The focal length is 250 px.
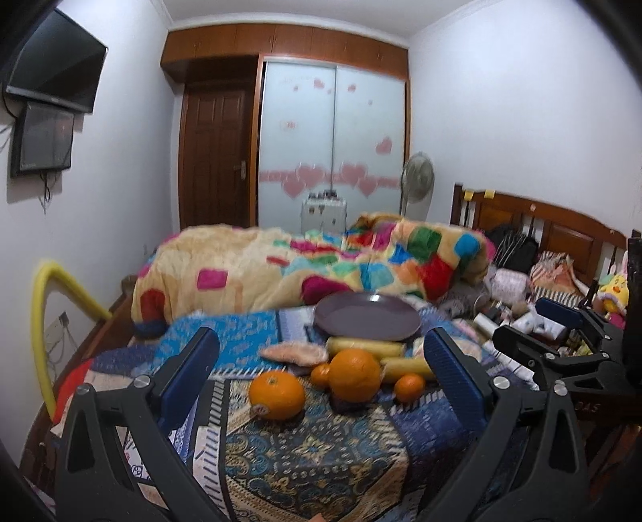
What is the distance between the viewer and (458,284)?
82.7 cm

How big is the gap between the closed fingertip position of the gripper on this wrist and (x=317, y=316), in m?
0.302

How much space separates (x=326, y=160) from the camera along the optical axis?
2170 millimetres

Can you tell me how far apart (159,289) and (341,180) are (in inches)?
76.59

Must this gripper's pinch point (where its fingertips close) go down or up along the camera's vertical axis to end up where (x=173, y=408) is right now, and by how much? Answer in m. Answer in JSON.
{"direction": "down", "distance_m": 0.018}

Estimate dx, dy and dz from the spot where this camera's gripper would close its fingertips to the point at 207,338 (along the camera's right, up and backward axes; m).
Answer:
(-0.052, -0.002, 0.030)

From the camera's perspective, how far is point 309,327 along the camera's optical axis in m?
0.425

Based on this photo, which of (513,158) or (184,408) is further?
(513,158)

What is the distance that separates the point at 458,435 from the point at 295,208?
2.194m

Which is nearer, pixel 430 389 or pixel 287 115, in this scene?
pixel 430 389

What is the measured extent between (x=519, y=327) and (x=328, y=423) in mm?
776

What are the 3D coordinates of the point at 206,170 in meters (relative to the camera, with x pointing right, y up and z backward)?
(-1.313, 1.007, -2.466)

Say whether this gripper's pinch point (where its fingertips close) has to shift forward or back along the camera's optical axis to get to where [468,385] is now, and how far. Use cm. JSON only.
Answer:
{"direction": "back", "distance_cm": 6.2}

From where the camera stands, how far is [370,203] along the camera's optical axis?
7.770ft

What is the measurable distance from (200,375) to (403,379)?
0.782ft

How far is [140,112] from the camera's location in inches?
54.25

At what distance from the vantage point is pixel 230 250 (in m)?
0.872

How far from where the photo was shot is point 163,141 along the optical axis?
201.8cm

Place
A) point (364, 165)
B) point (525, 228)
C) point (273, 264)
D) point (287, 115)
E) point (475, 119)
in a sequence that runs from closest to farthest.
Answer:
point (273, 264) → point (525, 228) → point (475, 119) → point (287, 115) → point (364, 165)

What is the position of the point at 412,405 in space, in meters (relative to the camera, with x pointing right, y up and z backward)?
(0.108, -0.175, -0.242)

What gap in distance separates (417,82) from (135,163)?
9.027 ft

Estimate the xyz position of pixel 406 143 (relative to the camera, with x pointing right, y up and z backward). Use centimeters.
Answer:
(87.5, 120.0, -225.7)

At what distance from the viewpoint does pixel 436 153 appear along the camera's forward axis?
188.3cm

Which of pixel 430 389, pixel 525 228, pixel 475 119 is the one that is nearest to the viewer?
pixel 430 389

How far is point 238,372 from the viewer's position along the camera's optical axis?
302 millimetres

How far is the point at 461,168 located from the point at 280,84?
1.755 meters
